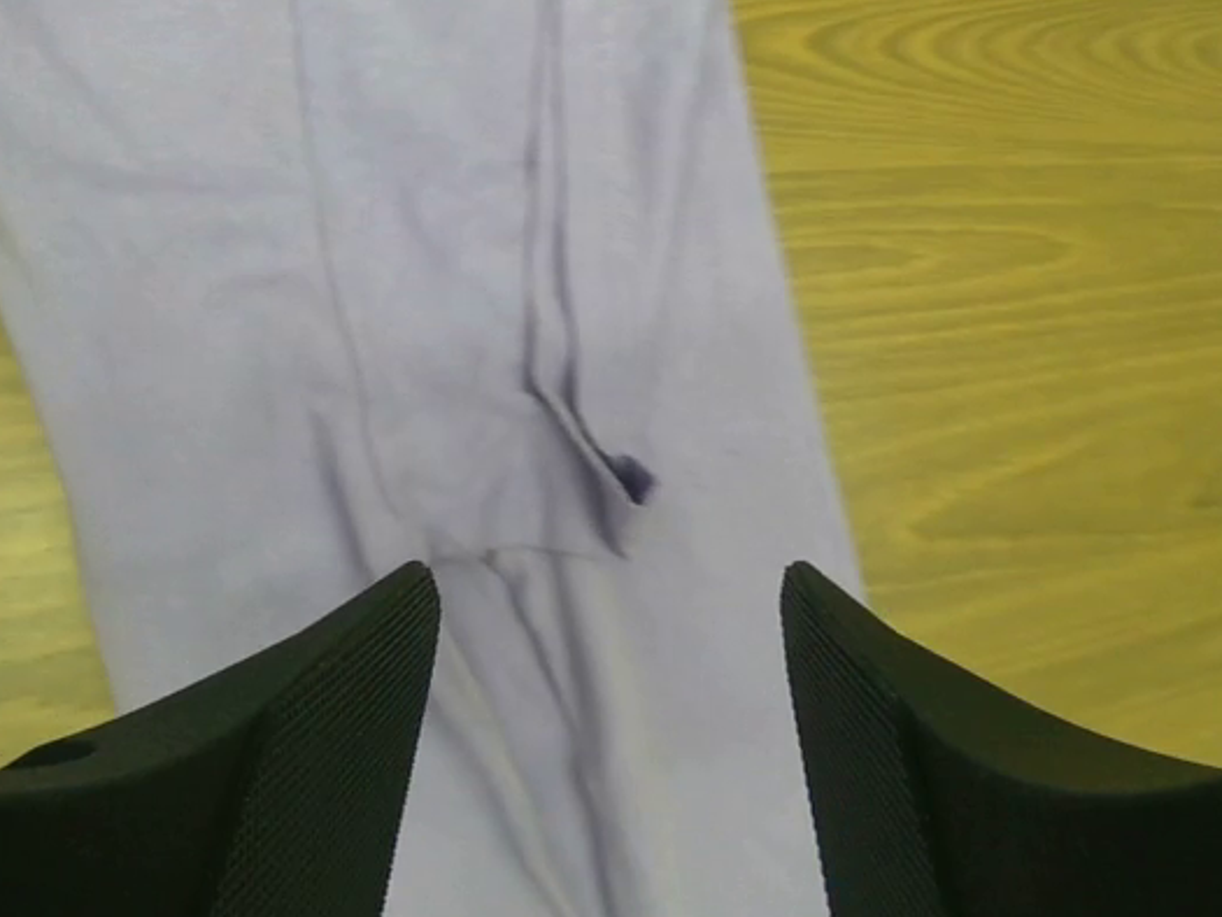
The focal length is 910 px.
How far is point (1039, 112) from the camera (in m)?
0.336
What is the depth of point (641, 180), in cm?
28.4
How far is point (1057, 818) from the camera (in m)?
0.052
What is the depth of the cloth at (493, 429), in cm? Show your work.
Real size ≈ 21.8 cm
Endpoints: (75, 522), (804, 361)
Apparent size = √((804 - 75)² + (522 - 361)²) = 747 px
Distance = focal length · real size / apparent size = 910 · 21.8 / 747 = 26.6 cm
